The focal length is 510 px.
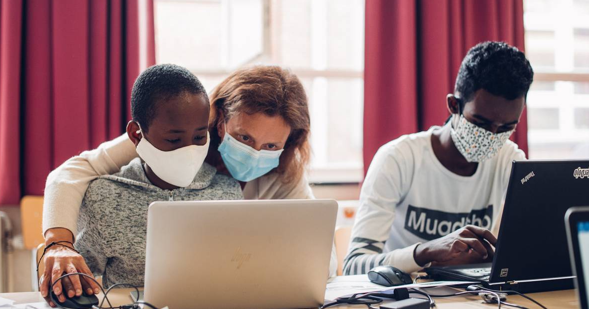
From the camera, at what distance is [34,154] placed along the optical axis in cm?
233

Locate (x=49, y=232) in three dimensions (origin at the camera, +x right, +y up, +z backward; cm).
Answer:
(-56, -18, -116)

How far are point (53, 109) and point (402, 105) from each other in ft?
5.69

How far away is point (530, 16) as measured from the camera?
3.51m

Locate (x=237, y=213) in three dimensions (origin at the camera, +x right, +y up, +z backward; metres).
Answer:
(-0.10, -0.10, -0.87)

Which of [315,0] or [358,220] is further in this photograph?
[315,0]

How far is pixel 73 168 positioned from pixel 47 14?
1.36 meters

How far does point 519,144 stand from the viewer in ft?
9.47

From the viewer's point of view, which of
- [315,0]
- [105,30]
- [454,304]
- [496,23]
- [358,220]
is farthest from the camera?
[315,0]

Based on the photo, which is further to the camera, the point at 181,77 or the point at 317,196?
the point at 317,196

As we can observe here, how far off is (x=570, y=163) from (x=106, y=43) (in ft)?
6.69

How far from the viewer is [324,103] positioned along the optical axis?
3663 mm

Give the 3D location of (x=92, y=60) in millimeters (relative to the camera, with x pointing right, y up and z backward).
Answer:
(-945, 441, -2383)

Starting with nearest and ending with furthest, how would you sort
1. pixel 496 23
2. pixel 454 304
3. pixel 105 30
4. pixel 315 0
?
1. pixel 454 304
2. pixel 105 30
3. pixel 496 23
4. pixel 315 0

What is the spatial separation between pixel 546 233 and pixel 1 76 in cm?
229

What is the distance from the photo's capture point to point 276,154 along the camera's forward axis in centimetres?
147

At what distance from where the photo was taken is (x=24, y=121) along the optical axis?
7.69ft

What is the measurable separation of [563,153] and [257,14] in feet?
7.78

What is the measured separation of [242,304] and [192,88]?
526 mm

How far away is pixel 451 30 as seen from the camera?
2812 millimetres

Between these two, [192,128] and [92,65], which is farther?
[92,65]

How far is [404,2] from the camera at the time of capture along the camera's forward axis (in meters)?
2.68

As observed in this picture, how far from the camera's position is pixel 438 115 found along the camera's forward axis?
2.76 metres
